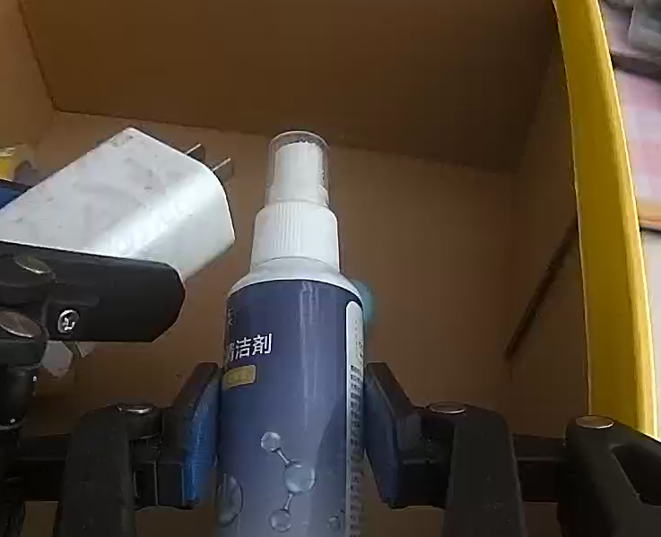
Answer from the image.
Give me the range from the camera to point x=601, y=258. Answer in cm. around 14.9 cm
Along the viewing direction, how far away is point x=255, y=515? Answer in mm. around 113 mm
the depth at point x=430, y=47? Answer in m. around 0.246 m
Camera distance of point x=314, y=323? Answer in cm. around 13.3 cm
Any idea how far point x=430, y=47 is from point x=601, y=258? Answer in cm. around 13.0 cm
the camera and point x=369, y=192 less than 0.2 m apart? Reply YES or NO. NO
